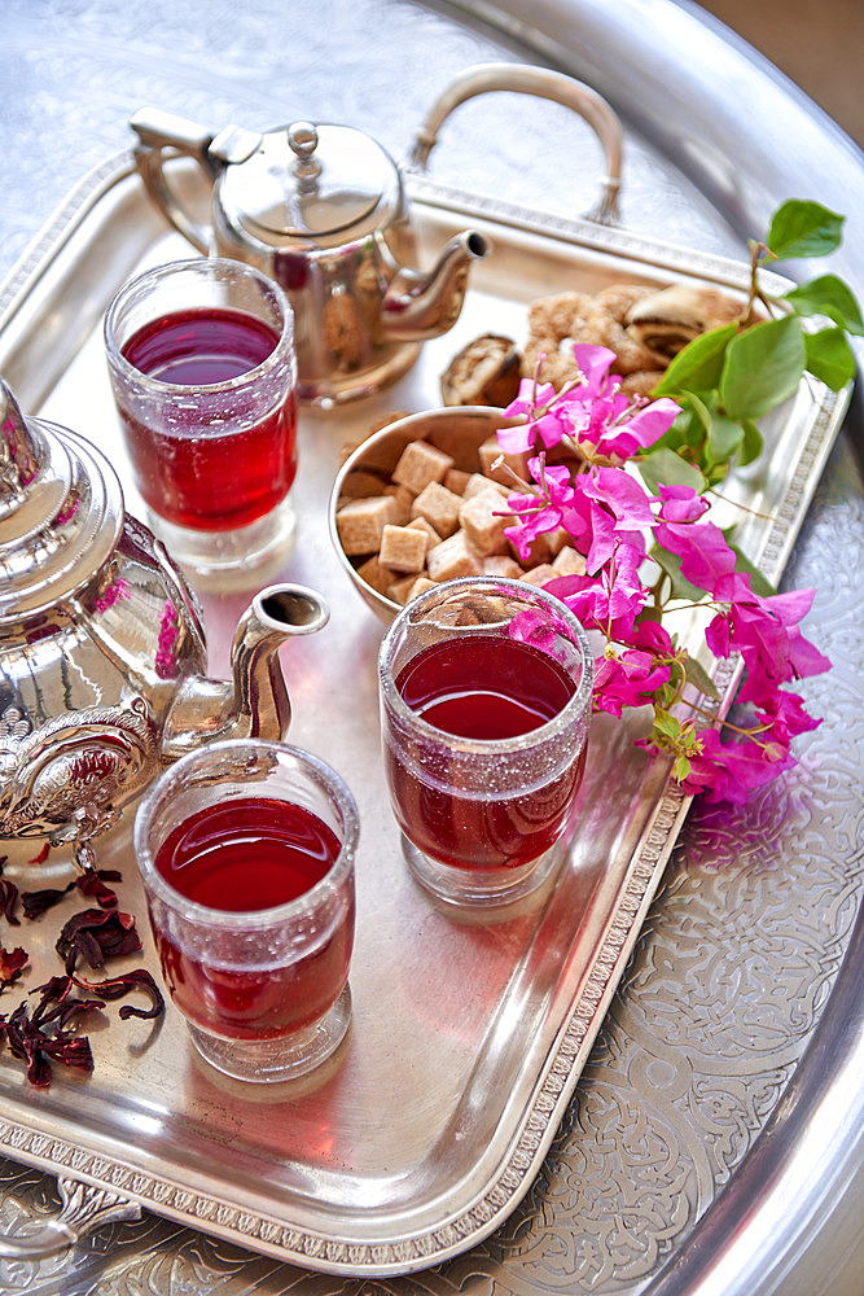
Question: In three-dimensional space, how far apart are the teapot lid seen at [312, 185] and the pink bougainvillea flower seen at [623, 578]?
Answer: 20 cm

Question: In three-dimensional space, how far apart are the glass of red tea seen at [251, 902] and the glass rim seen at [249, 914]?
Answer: 4 cm

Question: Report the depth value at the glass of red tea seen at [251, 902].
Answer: 59 cm

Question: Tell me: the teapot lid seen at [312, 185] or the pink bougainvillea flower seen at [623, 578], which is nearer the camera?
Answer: the pink bougainvillea flower

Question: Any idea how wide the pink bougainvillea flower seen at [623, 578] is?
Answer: 7 cm

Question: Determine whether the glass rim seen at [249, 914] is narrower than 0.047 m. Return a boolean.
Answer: false

